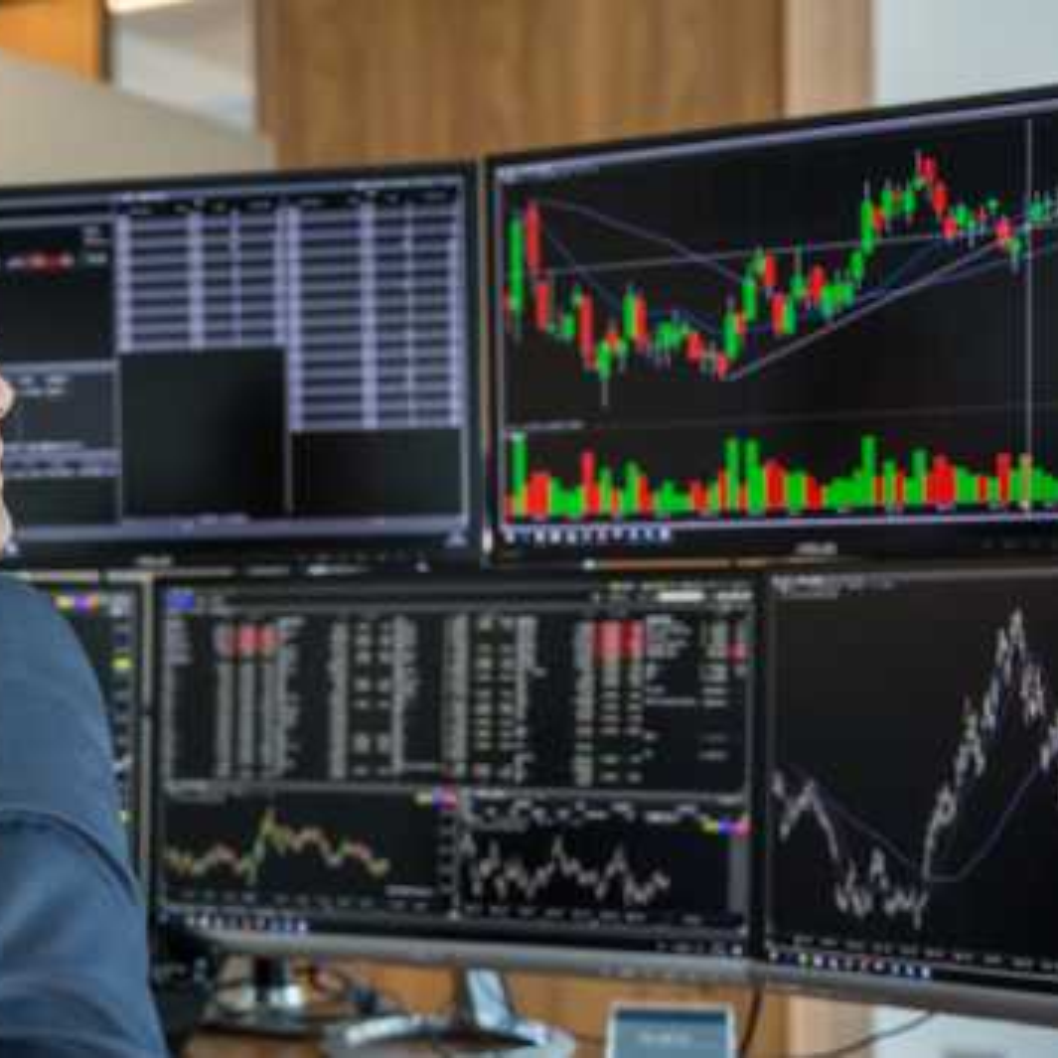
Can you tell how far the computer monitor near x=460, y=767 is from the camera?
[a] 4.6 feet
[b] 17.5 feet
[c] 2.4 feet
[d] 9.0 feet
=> d
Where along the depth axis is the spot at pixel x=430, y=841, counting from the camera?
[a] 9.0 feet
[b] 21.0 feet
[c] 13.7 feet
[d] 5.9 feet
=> a
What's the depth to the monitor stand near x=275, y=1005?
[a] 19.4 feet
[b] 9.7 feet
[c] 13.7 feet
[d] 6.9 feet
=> b
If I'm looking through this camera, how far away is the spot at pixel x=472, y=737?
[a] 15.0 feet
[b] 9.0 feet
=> b
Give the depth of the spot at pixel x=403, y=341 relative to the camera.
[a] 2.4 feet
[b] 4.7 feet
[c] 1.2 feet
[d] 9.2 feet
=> d
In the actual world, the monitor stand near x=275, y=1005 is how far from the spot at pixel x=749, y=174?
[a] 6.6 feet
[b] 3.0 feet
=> b
